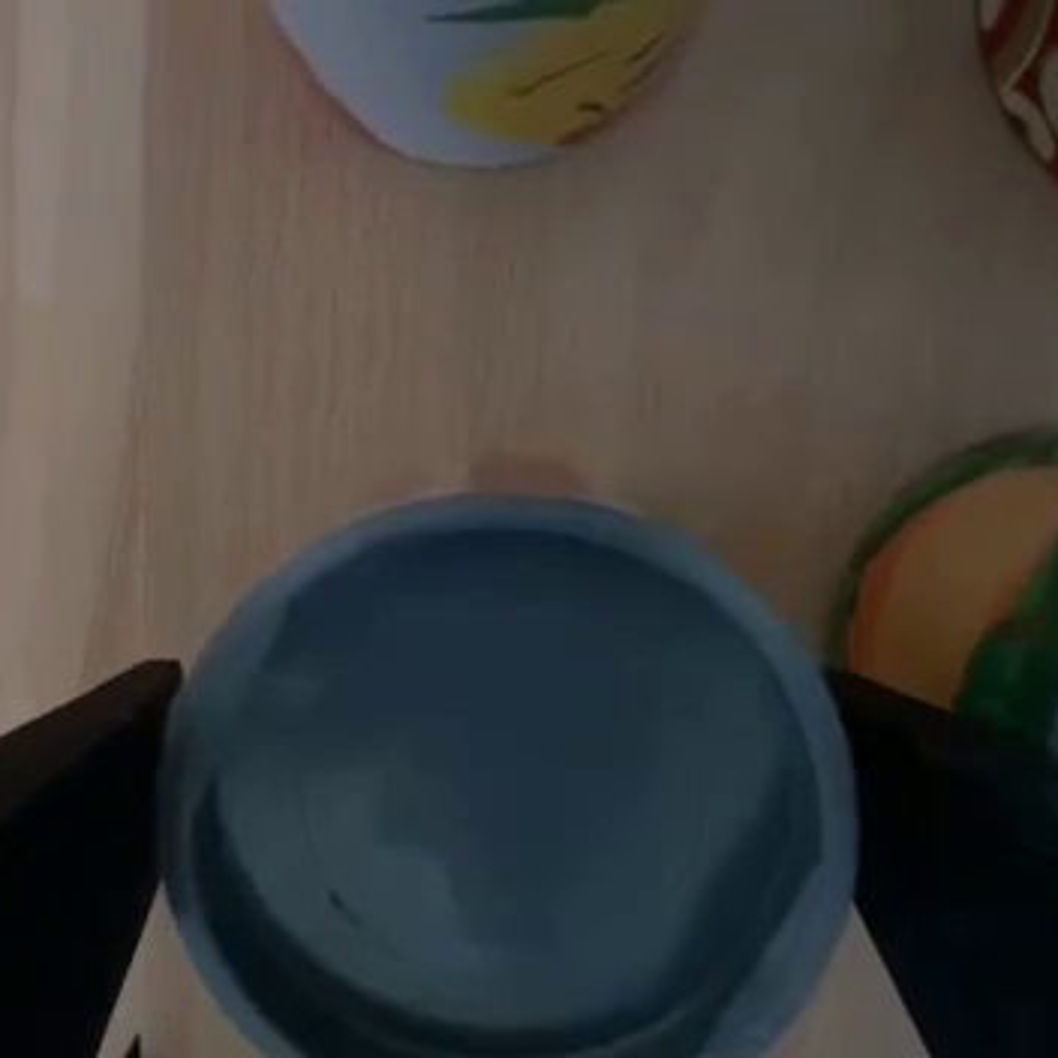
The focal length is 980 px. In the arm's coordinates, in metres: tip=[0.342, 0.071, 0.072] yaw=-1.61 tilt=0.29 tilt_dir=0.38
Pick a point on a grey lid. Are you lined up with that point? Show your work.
Grey lid: pixel (509, 798)
Where the gripper would land: (517, 719)
Gap right in the image ~ -0.001 m
Gap up in the image ~ -0.006 m
Image right, in the arm's axes = (cos(yaw), sin(yaw)) = (cos(-1.61), sin(-1.61)) = (-0.039, -0.999)
Image up, in the arm's axes = (-sin(yaw), cos(yaw)) = (0.999, -0.039)
Move = gap right * image right + gap up * image up = -0.001 * (-0.039, -0.999) + (-0.006) * (0.999, -0.039) = (-0.006, 0.001) m
Target = tip + move = (0.342, 0.071) + (-0.006, 0.001) = (0.336, 0.072) m
Distance to move = sqrt((-0.006)**2 + 0.001**2) = 0.006 m
Lined up (within 0.02 m)? 0.006 < 0.02, so yes
